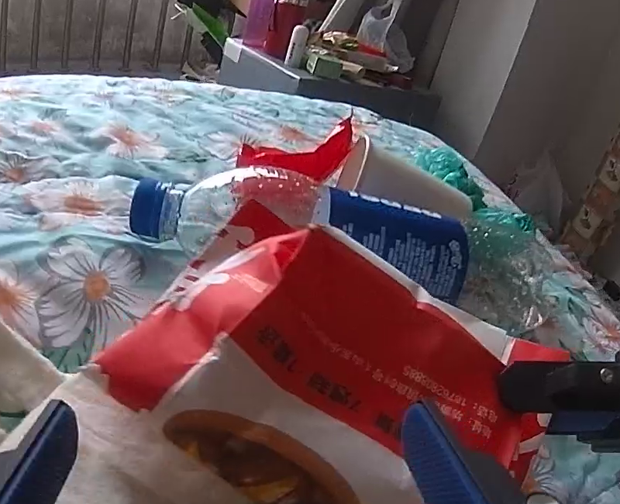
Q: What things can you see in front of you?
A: I can see a plastic bottle, a red and white paper bag, a pale cup, crumpled plastic and a cluttered grey cabinet, with a flowery cover beneath the nearer items.
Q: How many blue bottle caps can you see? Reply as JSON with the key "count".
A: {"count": 1}
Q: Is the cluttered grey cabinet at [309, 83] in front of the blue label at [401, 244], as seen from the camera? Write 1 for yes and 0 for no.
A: 0
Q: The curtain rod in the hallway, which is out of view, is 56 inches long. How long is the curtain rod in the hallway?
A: 56 inches
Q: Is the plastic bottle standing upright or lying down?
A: The plastic bottle is lying on its side.
